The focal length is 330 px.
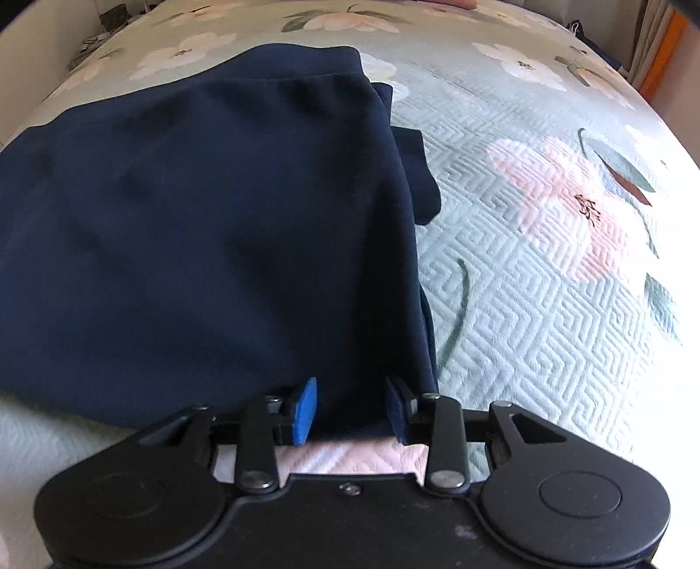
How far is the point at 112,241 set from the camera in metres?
0.14

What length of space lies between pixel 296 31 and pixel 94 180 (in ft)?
1.60

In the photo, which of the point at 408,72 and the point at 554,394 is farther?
the point at 408,72

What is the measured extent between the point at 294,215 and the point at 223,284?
4.8cm

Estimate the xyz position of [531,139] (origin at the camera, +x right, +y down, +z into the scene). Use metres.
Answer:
(0.211, -0.198, 0.311)

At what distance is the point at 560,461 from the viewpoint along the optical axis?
54 mm

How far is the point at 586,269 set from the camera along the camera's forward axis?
0.23 m

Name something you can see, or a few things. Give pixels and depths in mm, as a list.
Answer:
- navy garment (210, 236): 148 mm
- pale green quilted bedspread (546, 272): 229 mm

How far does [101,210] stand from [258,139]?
106 millimetres

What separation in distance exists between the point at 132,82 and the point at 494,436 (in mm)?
634

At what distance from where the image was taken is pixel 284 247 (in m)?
0.15

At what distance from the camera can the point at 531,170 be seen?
0.28m

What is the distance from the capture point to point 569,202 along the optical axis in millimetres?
270

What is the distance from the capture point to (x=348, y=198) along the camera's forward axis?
0.15m

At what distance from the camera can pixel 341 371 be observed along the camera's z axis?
0.14 metres

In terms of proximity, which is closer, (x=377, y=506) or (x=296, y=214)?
(x=377, y=506)

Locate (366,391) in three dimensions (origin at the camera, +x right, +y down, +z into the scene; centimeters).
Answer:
(0.5, 3.7, 13.7)
